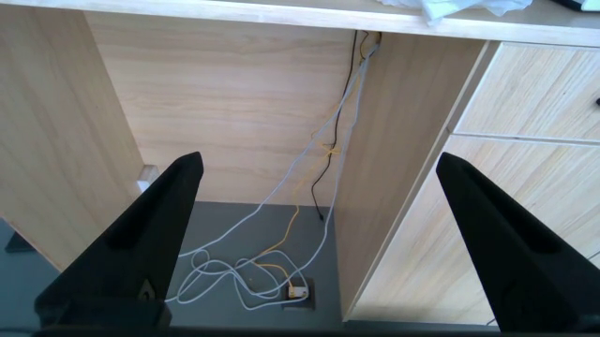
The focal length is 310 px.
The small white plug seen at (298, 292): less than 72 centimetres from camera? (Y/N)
N.
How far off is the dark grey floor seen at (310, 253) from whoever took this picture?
118 centimetres.
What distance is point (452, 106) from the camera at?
43 centimetres.
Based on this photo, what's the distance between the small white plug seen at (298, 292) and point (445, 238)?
63 centimetres.
